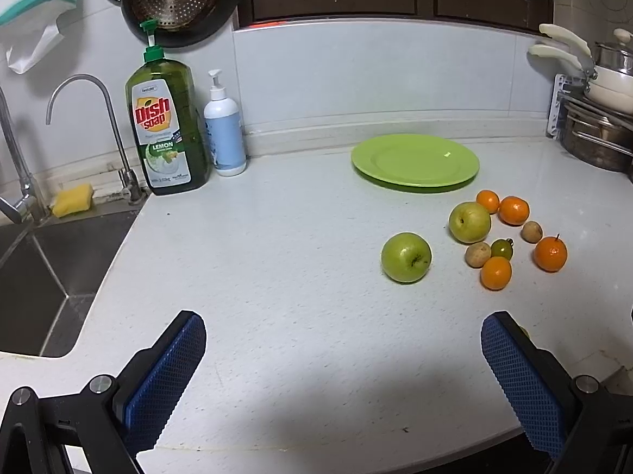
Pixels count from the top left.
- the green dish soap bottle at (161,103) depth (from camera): 438 mm.
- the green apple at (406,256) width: 49 mm.
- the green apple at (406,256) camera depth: 313 mm.
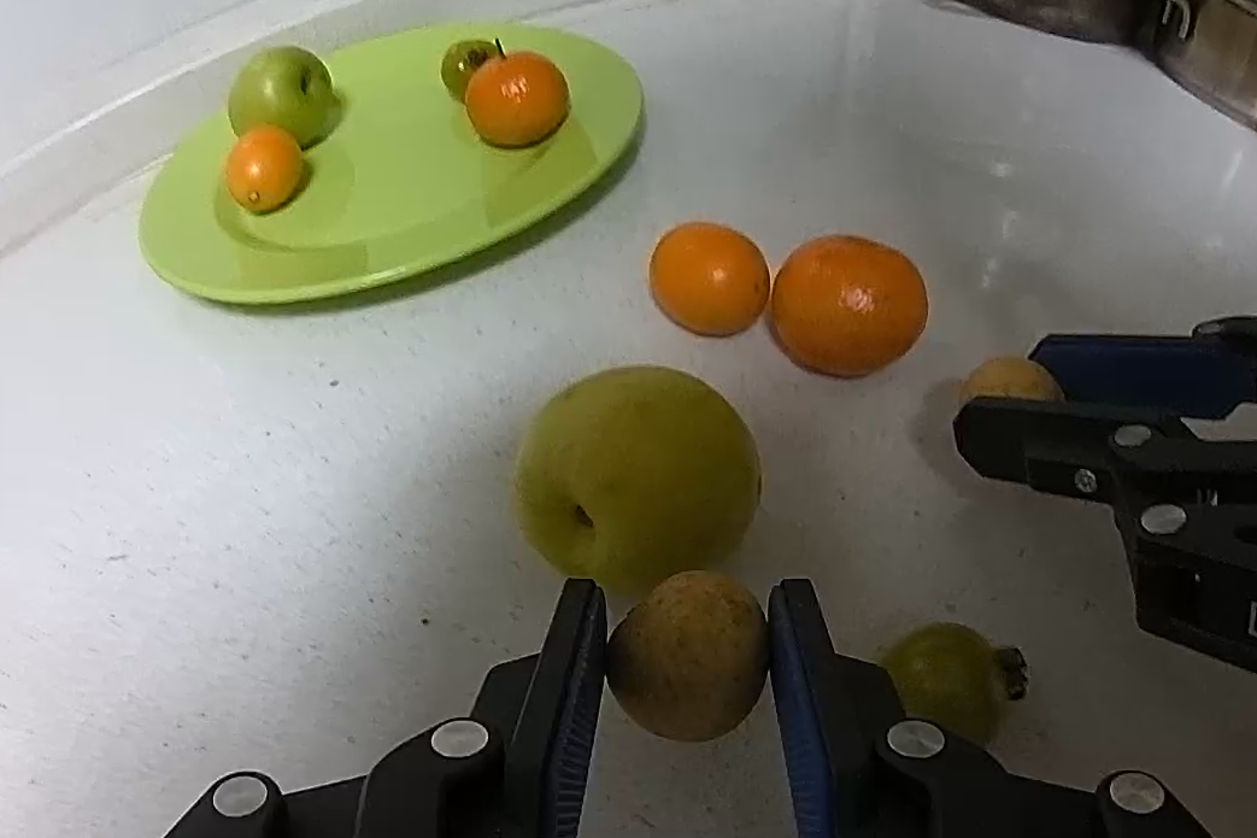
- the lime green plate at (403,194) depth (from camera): 266 mm.
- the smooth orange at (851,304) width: 43 mm.
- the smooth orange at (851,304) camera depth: 188 mm.
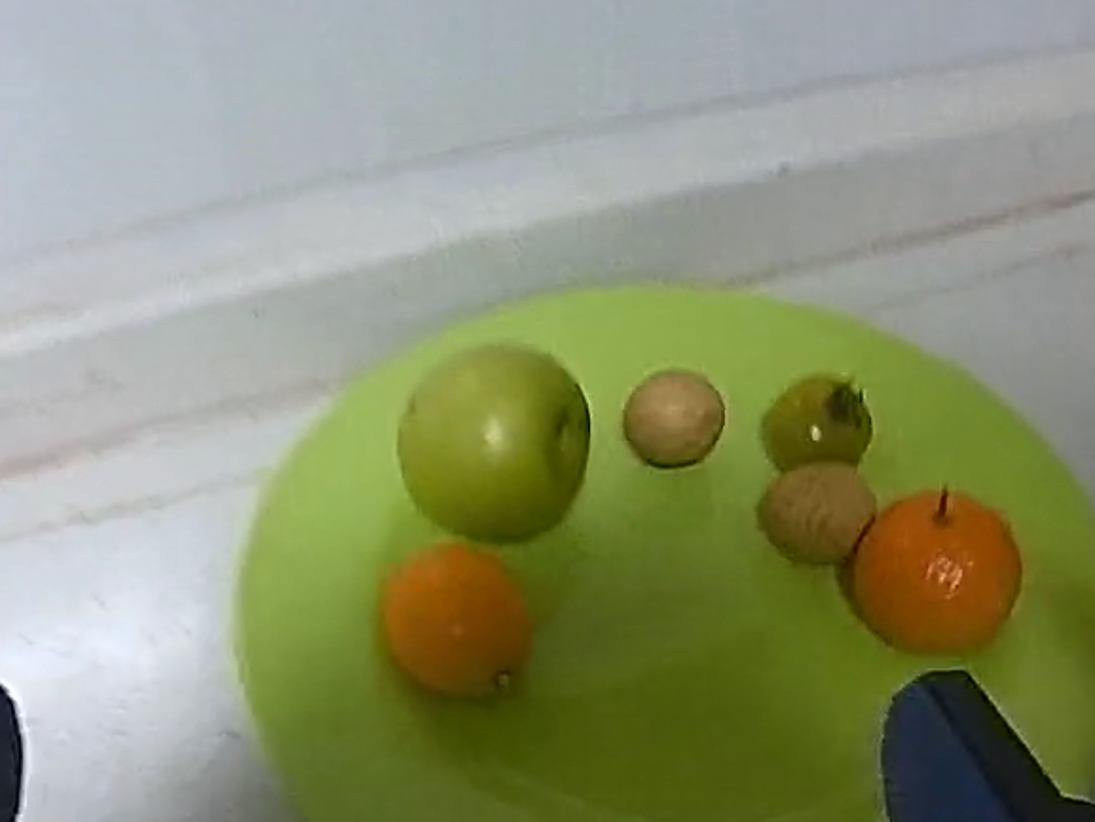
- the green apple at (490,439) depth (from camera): 283 mm.
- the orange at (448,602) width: 34 mm.
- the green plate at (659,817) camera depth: 240 mm.
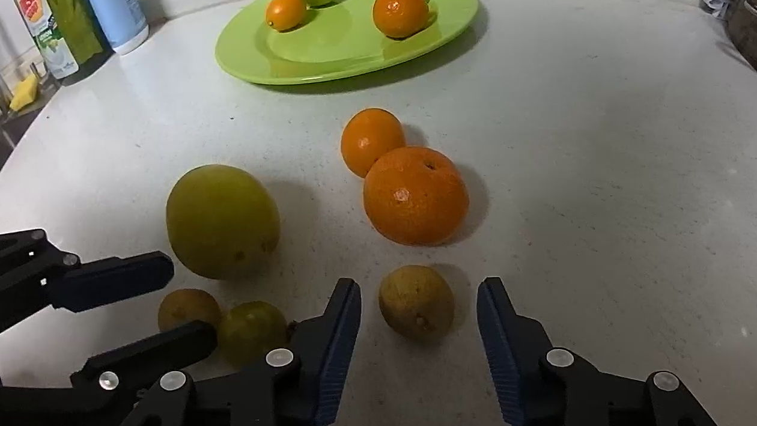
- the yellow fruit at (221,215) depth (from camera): 124 mm.
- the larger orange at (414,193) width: 41 mm.
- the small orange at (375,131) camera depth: 167 mm.
